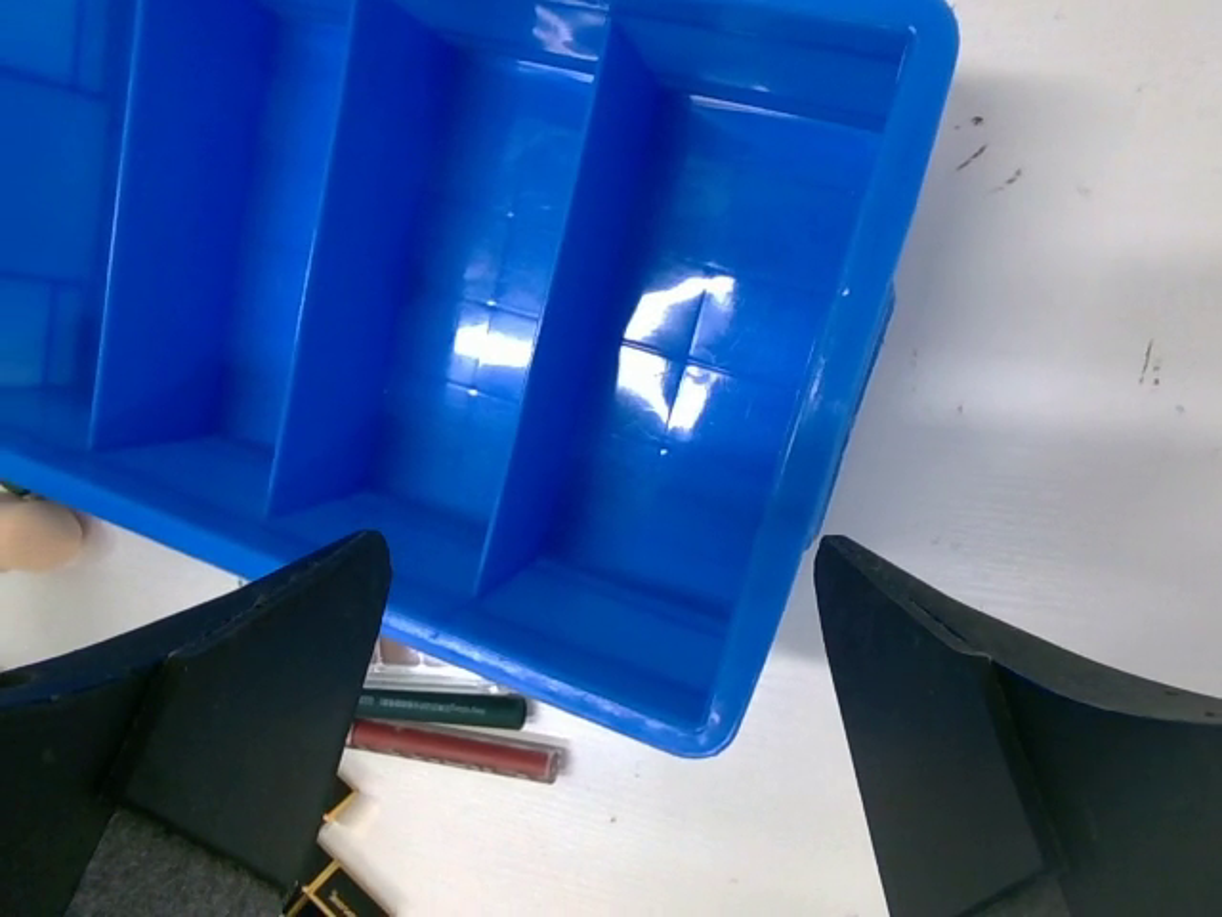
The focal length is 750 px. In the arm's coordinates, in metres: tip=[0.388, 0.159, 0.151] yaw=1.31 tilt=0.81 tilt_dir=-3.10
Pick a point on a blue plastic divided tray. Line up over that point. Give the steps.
Blue plastic divided tray: pixel (506, 285)
Where the gripper would land: (717, 469)
Error right in the image ≈ -0.081 m
Error up in the image ≈ 0.067 m
Image right, in the arm's axes = (cos(yaw), sin(yaw)) = (cos(1.31), sin(1.31)) = (0.258, 0.966)
Image up, in the arm's axes = (-sin(yaw), cos(yaw)) = (-0.966, 0.258)
Move = error right · image right + error up · image up = -0.081 · (0.258, 0.966) + 0.067 · (-0.966, 0.258) = (-0.086, -0.061) m
New position = tip + move = (0.388, 0.159) + (-0.086, -0.061) = (0.302, 0.098) m
Distance to move = √((-0.086)² + (-0.061)²) = 0.105 m
Already lined up (within 0.02 m)? 0.105 ≥ 0.02, so no
